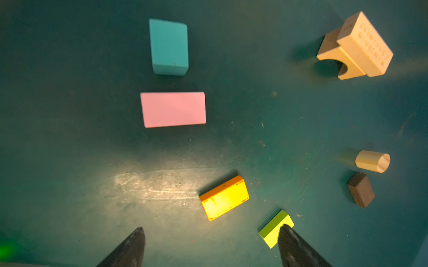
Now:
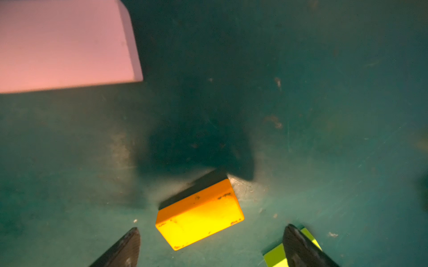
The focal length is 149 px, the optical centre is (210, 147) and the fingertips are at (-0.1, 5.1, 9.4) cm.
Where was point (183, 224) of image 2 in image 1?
[216, 201]
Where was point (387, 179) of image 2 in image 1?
[322, 177]
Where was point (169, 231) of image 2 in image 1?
[208, 206]
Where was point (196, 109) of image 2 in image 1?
[224, 136]
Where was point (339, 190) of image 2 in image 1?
[298, 184]
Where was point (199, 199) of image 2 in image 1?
[225, 186]
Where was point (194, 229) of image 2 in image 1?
[222, 205]
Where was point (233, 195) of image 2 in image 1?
[243, 183]
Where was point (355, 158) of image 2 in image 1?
[303, 164]
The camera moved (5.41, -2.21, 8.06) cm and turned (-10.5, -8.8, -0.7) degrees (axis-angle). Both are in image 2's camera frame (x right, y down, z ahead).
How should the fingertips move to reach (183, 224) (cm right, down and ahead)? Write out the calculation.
Match in image 1: (216, 201)
Lens distortion: small
With the camera's turn undone = (216, 201) rotated by (10.5, 8.8, 0.7) degrees = (238, 173)
Parallax in x = 238 − 183 = 55 px
Pixels from centre = 238 − 210 = 28 px
Depth = (focal length × move right − pixels from centre × move ahead) ÷ parallax = (149 × 5.41 − 28 × 8.06) ÷ 55 = (806.09 − 225.68) ÷ 55 = 580.41 ÷ 55 = 10.6 cm
Right of the camera ≈ -1.9 cm
Down from the camera ≈ 5.0 cm
From the fingertips = (right, down, depth) − fingertips = (-1.9, 5.0, 10.6) − (-0.1, 5.1, 9.4) = (-1.8, -0.1, 1.2) cm
Is that point where the fingertips would close? maybe
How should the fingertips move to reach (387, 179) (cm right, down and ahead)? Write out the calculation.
Match in image 1: (322, 177)
Lens distortion: small
With the camera's turn undone = (322, 177) rotated by (10.5, 8.8, 0.7) degrees = (359, 153)
Parallax in x = 359 − 387 = -28 px
Pixels from centre = 359 − 210 = 149 px
Depth = (focal length × move right − pixels from centre × move ahead) ÷ parallax = (149 × 5.41 − 149 × 8.06) ÷ (-28) = (806.09 − 1200.94) ÷ (-28) = -394.85 ÷ (-28) = 14.1 cm
Right of the camera ≈ 16.8 cm
Down from the camera ≈ 2.8 cm
From the fingertips = (right, down, depth) − fingertips = (16.8, 2.8, 14.1) − (-0.1, 5.1, 9.4) = (16.9, -2.3, 4.7) cm
Is that point where the fingertips would close? no
